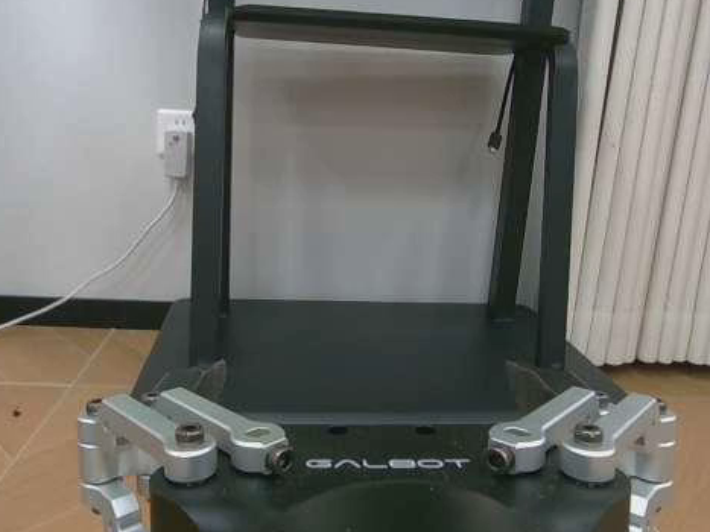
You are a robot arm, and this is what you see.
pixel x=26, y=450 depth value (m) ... 0.79
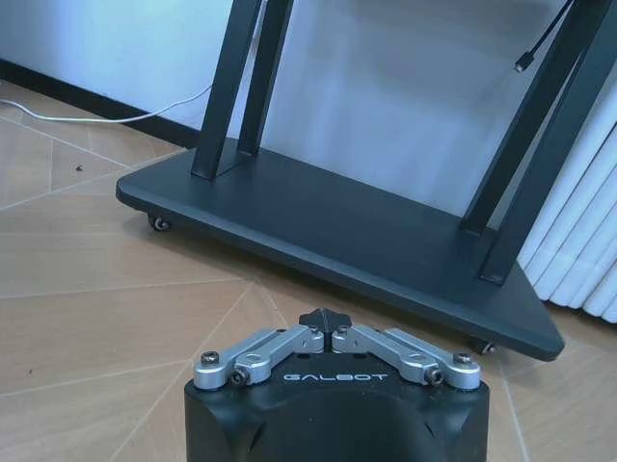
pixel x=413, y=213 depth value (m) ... 0.81
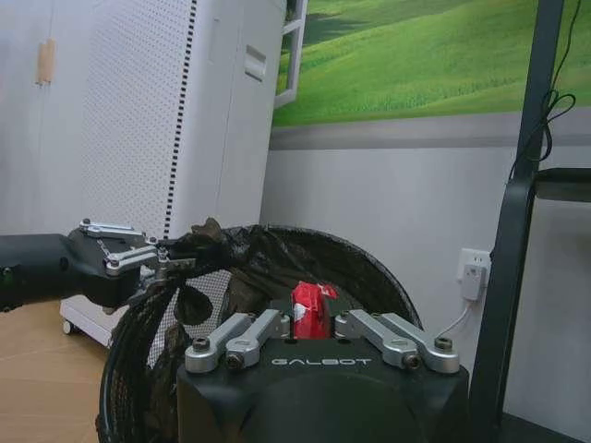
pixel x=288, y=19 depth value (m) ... 1.30
